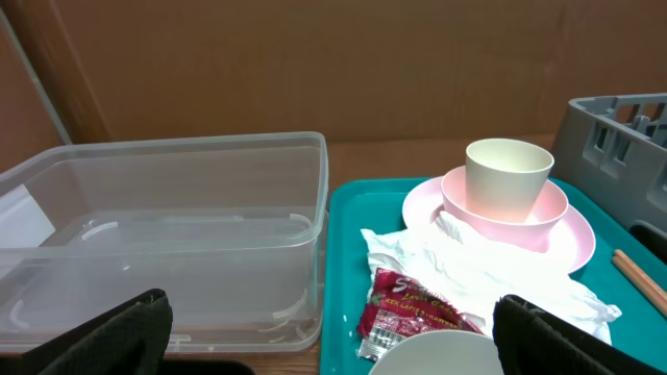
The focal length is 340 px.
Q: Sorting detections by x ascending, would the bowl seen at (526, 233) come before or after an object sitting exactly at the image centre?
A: after
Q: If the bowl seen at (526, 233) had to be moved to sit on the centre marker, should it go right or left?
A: left
